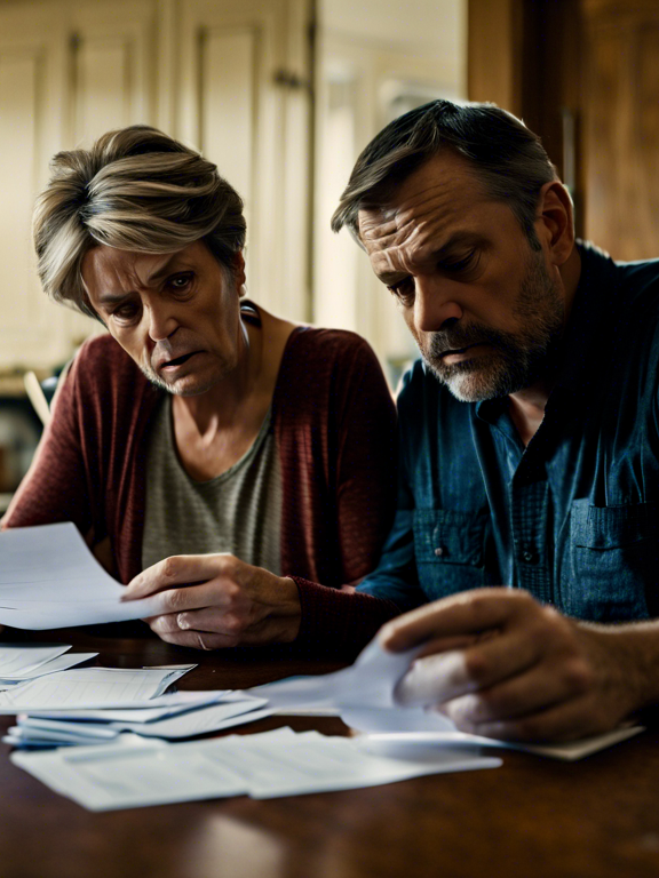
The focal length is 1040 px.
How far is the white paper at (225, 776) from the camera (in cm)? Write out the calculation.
Edges: (55, 791), (491, 757)
Actual size ≈ 26.8 cm
Size in pixels = sqrt((491 - 55)^2 + (791 - 757)^2) = 437 px
Distance from the camera = focal length * actual size / size in pixels = 1040 * 26.8 / 437 = 63.8 cm
